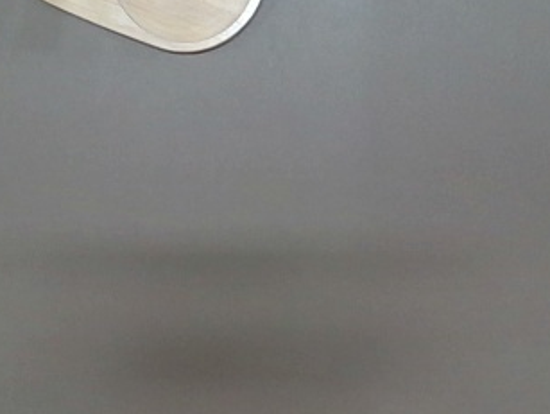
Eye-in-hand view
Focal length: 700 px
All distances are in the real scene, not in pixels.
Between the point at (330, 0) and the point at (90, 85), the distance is 21 cm.
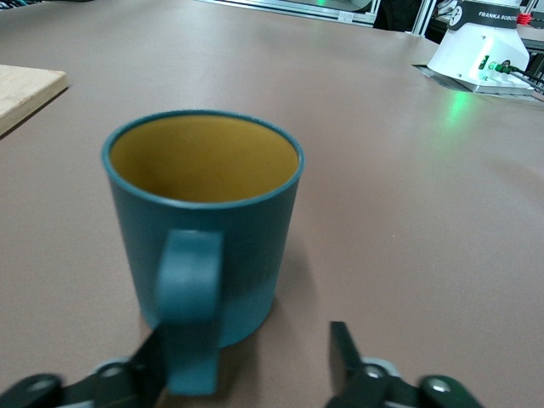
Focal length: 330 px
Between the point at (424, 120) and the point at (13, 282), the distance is 52 cm.
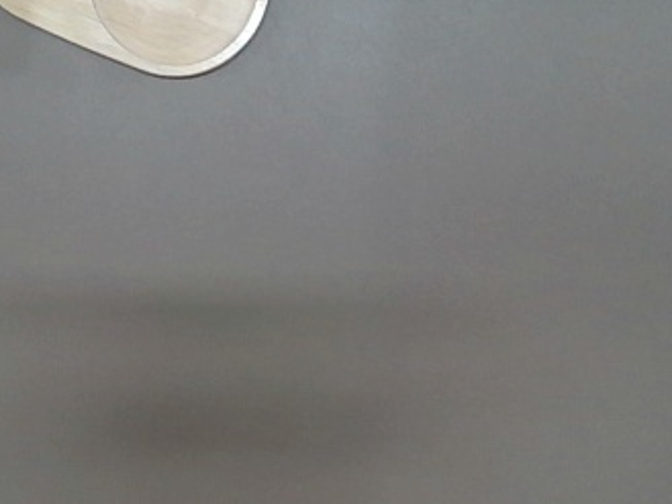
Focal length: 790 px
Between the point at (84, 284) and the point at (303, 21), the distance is 25 cm.
